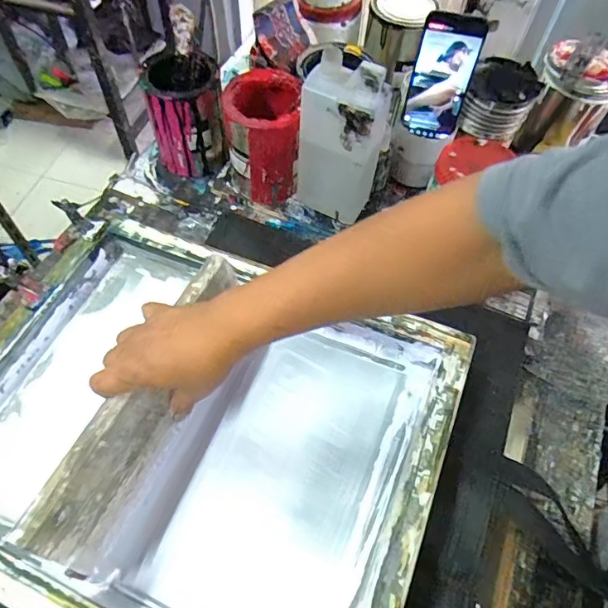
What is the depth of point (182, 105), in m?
0.634
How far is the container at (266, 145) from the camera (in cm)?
65.6
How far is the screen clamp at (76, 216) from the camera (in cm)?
60.2
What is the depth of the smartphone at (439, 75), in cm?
61.2
